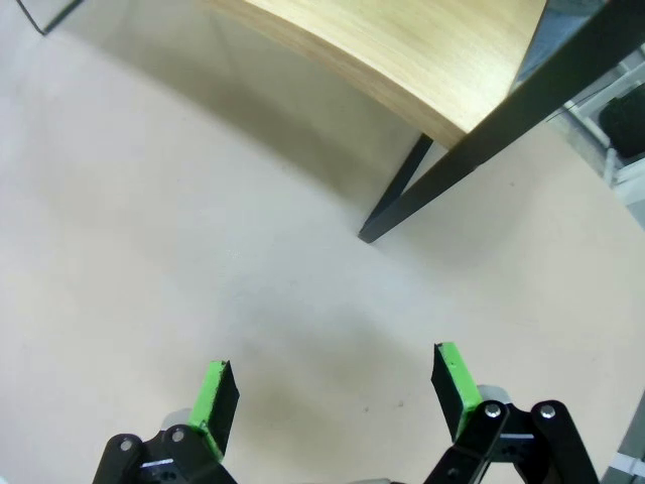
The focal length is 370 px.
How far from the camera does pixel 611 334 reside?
0.916ft

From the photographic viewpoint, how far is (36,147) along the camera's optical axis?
0.241 metres

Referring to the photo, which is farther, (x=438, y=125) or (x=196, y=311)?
(x=196, y=311)

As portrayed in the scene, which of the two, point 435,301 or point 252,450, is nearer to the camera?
point 252,450

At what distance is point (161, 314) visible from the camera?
237 millimetres

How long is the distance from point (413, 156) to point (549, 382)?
231 mm

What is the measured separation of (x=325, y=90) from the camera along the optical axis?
0.278 m

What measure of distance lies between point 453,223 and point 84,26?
40.4 centimetres

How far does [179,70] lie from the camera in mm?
267

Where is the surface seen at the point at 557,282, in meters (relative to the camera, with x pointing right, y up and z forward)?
(0.210, -0.030, 0.278)

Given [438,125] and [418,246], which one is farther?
[418,246]

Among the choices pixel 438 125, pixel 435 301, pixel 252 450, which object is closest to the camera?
pixel 438 125

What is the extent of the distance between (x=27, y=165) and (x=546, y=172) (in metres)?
0.475

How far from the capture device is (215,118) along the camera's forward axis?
0.264 metres

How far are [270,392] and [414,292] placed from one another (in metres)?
0.126

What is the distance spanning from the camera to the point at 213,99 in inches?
10.48

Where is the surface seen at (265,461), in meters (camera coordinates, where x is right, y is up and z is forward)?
(-0.042, -0.153, 0.230)

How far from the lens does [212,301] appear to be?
24.3 cm

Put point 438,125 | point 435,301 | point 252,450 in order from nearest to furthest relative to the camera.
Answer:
point 438,125, point 252,450, point 435,301

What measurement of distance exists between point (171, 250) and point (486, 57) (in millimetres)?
226

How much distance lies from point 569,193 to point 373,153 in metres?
0.204

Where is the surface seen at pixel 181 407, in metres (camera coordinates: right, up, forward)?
(-0.101, -0.113, 0.228)

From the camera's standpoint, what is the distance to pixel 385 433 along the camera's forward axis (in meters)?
0.243
